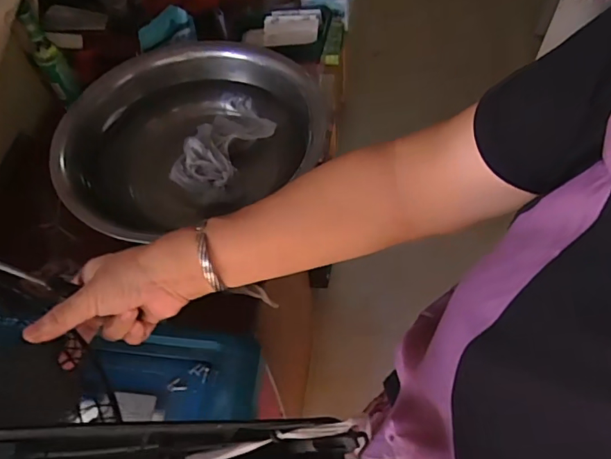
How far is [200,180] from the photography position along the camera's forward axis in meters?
0.63

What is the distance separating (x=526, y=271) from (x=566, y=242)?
2.4cm

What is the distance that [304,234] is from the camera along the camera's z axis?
0.38 metres

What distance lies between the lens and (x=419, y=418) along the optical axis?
329 millimetres

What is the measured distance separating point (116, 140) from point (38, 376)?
32.4 cm

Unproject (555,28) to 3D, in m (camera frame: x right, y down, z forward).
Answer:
(0.899, -0.725, 1.756)

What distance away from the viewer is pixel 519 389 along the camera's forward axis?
220mm

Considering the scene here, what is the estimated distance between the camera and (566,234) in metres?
0.22

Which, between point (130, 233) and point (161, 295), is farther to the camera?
point (130, 233)

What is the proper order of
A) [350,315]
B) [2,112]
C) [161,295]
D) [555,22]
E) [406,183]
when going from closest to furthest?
[406,183] → [161,295] → [2,112] → [350,315] → [555,22]

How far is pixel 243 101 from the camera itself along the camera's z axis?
28.64 inches

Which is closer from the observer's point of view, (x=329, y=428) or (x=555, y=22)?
(x=329, y=428)

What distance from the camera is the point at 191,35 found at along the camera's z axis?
0.77m

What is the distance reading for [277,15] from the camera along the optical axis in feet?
2.77

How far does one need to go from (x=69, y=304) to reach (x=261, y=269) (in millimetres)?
151

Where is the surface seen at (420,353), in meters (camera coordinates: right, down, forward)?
(0.084, 0.090, 0.356)

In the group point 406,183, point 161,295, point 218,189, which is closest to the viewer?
point 406,183

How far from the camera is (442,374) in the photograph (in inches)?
10.35

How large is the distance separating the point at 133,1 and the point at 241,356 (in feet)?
2.90

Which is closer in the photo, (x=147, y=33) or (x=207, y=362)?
(x=207, y=362)

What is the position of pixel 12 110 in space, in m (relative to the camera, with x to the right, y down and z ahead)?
(-0.427, -0.173, 0.722)

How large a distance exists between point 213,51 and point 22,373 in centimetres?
48.4

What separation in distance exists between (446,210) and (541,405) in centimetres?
17.1
